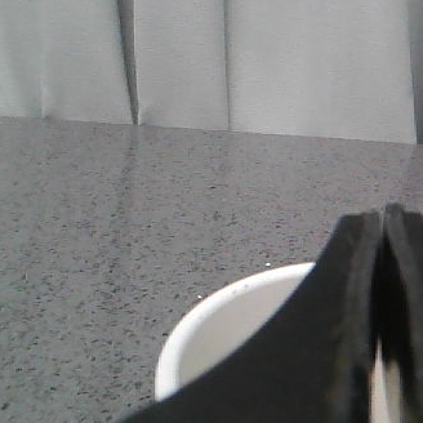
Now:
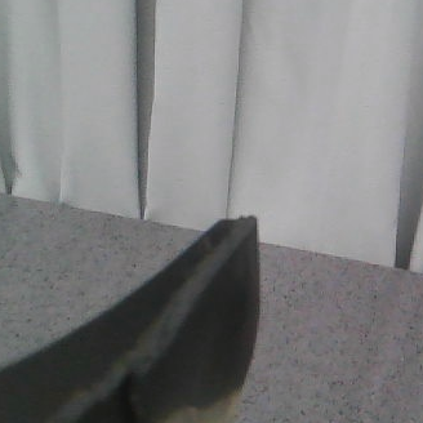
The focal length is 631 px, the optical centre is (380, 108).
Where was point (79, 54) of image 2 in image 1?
out of view
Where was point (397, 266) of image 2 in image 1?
[421, 143]
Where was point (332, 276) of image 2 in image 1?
[351, 151]
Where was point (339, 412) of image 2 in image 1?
hidden
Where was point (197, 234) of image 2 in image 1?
[198, 130]
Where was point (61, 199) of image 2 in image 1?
[44, 113]
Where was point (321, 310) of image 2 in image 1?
[346, 169]
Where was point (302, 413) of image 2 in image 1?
hidden
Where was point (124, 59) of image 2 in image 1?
out of view
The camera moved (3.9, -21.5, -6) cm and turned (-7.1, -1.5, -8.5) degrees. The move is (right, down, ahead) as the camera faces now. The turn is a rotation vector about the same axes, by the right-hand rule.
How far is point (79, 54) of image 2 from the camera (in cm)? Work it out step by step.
Match in image 1: out of view, so can't triangulate
Estimated depth ≈ 60.7 cm
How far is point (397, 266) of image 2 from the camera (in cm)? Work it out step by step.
Match in image 1: (421, 143)
Lens distortion: small
Without the rotation = (421, 143) rotated by (7.1, 1.5, 8.5) degrees = (438, 72)
Disparity in y = 72 − 266 = -194 px
Pixels from centre = 72 − 108 = -36 px
Depth = (focal length × move down − pixels from centre × move ahead) / disparity = (631 × (-21.5) − (-36) × (-6)) / (-194) = (-13566.5 − 216) / (-194) = -13782.5 / (-194) = 71.0 cm
